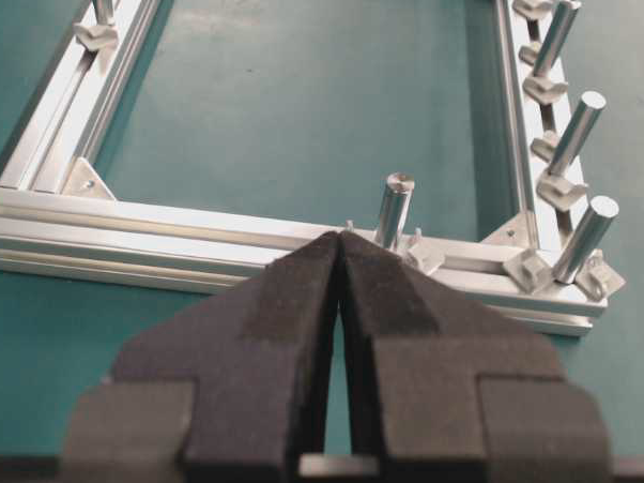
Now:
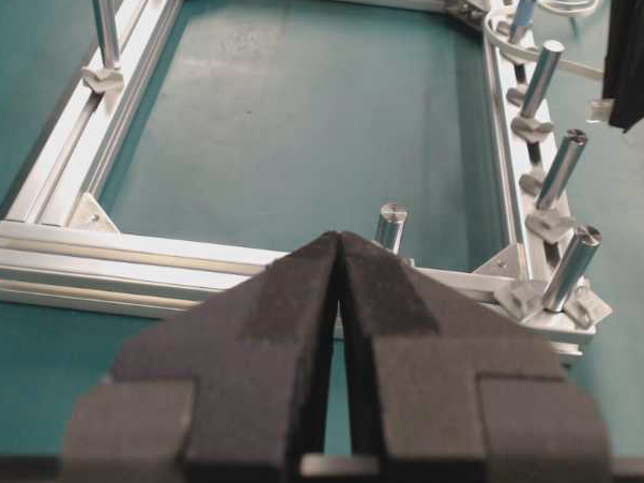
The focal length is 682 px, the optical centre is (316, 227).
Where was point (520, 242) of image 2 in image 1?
[531, 210]
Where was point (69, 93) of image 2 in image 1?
[61, 51]
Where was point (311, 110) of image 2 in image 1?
[315, 68]
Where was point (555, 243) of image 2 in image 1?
[567, 211]
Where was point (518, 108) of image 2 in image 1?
[530, 67]
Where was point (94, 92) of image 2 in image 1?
[88, 50]
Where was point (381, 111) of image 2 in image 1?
[387, 70]
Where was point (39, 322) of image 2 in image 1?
[34, 293]
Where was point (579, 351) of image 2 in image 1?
[589, 323]
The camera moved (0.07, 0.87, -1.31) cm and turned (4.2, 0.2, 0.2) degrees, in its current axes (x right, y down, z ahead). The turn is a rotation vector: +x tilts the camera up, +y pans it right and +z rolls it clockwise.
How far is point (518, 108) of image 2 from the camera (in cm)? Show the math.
In image 1: (530, 67)
Lens distortion: small
With the camera's turn undone = (530, 67) rotated by (-4.2, -0.2, -0.2) degrees = (524, 118)
Shift in y = 118 - 108 = 10 px
Pixels from centre = 118 - 227 = -109 px
Depth = (focal length * move down - pixels from centre * move ahead) / shift = (682 * 0.87 - (-109) * (-1.31)) / 10 = (593.34 - 142.79) / 10 = 450.55 / 10 = 45.1 cm
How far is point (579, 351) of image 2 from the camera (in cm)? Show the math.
In image 1: (589, 323)
Lens distortion: small
With the camera's turn undone = (589, 323) rotated by (-4.2, -0.2, -0.2) degrees = (590, 373)
Shift in y = 373 - 351 = 22 px
Pixels from centre = 373 - 227 = 146 px
Depth = (focal length * move down - pixels from centre * move ahead) / shift = (682 * 0.87 - 146 * (-1.31)) / 22 = (593.34 - (-191.26)) / 22 = 784.6 / 22 = 35.7 cm
